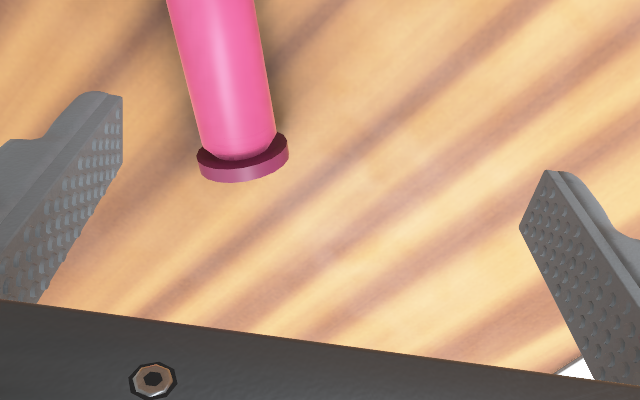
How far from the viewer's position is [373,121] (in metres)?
0.210

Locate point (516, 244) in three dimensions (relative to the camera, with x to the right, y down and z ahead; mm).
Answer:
(83, 19, 240)

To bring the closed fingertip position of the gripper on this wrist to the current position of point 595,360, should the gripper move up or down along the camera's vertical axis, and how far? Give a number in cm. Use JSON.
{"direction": "down", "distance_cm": 4.2}

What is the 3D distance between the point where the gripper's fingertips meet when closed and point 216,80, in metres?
0.049

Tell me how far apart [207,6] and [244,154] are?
0.048 metres

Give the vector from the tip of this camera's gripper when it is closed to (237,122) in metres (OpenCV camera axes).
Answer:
(-0.030, -0.015, 0.027)

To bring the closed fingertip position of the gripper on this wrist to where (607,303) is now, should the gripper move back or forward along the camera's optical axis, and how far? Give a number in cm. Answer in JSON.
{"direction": "back", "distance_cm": 3.7}

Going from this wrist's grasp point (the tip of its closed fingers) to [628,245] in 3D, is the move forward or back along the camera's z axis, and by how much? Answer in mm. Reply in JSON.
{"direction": "back", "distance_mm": 28}

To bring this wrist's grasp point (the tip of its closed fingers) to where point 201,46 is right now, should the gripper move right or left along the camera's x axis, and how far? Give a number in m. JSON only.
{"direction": "left", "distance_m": 0.039}

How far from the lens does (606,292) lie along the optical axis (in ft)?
0.385

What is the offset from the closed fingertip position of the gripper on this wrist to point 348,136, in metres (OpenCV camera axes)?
(0.007, -0.015, 0.061)

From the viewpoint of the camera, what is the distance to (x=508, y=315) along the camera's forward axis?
262 mm

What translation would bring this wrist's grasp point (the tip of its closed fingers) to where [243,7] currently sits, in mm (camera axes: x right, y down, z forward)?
(-26, -47, 15)

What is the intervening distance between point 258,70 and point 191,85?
0.071 feet

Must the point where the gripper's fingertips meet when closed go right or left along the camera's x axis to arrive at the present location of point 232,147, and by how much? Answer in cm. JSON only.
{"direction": "left", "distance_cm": 3.2}

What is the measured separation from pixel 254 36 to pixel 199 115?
0.031 m

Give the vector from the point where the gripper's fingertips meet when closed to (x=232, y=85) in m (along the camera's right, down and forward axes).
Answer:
(-0.031, -0.026, 0.021)

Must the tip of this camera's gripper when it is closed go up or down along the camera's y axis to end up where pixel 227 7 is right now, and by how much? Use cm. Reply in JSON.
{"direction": "up", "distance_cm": 4.6}

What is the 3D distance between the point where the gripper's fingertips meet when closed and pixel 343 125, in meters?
0.062

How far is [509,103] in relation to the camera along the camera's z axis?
206 mm
